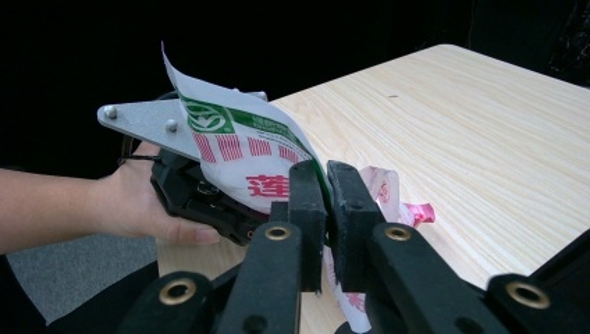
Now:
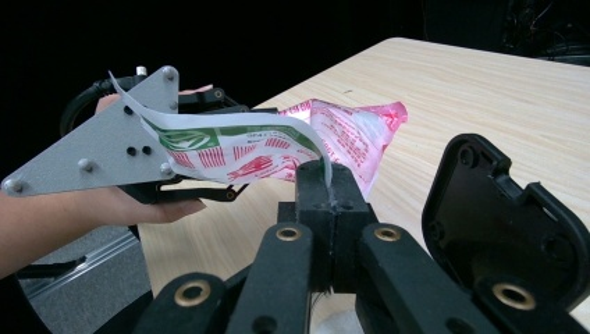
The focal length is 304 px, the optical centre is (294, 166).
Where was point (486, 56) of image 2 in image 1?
[552, 83]
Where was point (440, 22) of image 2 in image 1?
[487, 32]
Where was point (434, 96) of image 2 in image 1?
[490, 120]
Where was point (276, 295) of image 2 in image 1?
on the gripper
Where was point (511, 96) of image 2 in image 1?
[580, 136]
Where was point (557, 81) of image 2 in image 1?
out of view
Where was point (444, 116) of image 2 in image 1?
[500, 145]
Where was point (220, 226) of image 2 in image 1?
hidden
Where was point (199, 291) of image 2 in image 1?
on the gripper
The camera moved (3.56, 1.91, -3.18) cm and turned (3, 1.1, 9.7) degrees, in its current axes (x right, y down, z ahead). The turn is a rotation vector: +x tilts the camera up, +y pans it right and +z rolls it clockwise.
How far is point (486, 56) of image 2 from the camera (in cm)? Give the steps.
Match in image 1: (552, 83)
Lens distortion: small
With the camera's turn undone = (552, 83) rotated by (-3, -1.1, -9.7) degrees = (522, 61)
Disparity in x = 522 - 486 = 36 px
Pixels from centre = 522 - 294 = 228 px
Depth = (focal length * move right - pixels from centre * move ahead) / disparity = (304 * 3.56 - 228 * (-3.18)) / 36 = (1082.24 - (-725.04)) / 36 = 1807.28 / 36 = 50.2 cm
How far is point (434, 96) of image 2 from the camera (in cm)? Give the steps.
Match in image 1: (490, 120)
Lens distortion: small
With the camera's turn undone = (490, 120) rotated by (-3, -1.1, -9.7) degrees = (471, 105)
Disparity in x = 471 - 434 = 37 px
Pixels from centre = 471 - 294 = 177 px
Depth = (focal length * move right - pixels from centre * move ahead) / disparity = (304 * 3.56 - 177 * (-3.18)) / 37 = (1082.24 - (-562.86)) / 37 = 1645.1 / 37 = 44.5 cm
